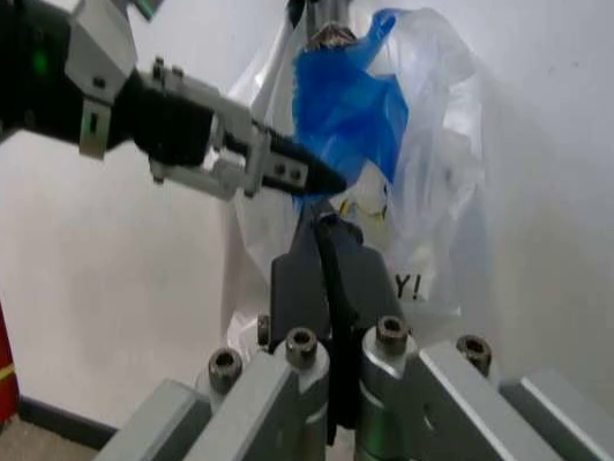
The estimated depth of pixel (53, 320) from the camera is 72.2 centimetres.
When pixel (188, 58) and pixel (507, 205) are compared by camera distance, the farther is pixel (188, 58).
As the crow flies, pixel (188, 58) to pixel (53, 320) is 51.9 centimetres.
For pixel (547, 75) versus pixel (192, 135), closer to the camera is pixel (192, 135).
